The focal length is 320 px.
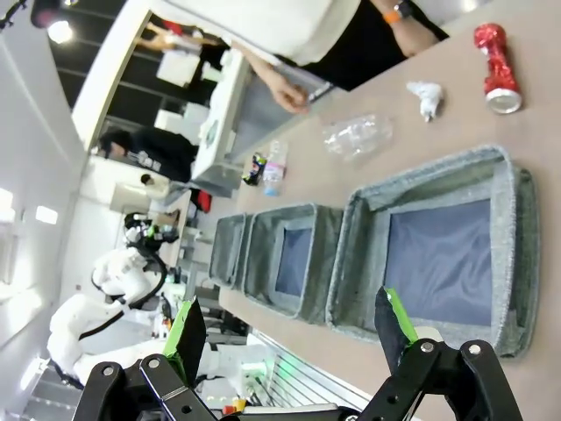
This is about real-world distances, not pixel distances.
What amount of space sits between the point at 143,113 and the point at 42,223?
6.853 feet

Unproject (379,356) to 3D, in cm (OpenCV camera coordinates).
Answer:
(15.6, 21.2, 44.7)

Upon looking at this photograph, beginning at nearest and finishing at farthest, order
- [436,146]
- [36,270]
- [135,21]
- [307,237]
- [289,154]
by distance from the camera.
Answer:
[436,146] → [307,237] → [289,154] → [36,270] → [135,21]

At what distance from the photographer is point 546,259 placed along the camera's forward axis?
0.258 meters

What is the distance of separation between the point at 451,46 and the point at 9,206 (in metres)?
3.429

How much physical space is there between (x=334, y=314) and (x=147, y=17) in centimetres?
489.0

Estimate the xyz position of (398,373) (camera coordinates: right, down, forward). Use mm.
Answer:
(35, 45, 82)

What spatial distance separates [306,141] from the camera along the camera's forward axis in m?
0.843

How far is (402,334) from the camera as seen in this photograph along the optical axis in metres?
0.103

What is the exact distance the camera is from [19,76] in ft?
6.394

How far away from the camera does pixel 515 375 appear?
25.0 cm

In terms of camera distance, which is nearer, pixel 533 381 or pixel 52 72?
pixel 533 381

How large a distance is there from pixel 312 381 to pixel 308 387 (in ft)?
0.081

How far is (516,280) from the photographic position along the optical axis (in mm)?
275

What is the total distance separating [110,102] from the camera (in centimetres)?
397.3

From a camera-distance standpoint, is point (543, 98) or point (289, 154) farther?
point (289, 154)

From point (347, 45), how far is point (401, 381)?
2.465ft

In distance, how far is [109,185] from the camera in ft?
13.785

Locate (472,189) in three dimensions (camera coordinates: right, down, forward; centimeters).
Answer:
(24.6, -3.6, 35.6)

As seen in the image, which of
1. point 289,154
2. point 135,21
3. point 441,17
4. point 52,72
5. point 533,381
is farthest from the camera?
point 135,21

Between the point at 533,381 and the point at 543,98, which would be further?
the point at 543,98

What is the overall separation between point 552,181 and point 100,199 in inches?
191.19

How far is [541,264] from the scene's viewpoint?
10.32 inches
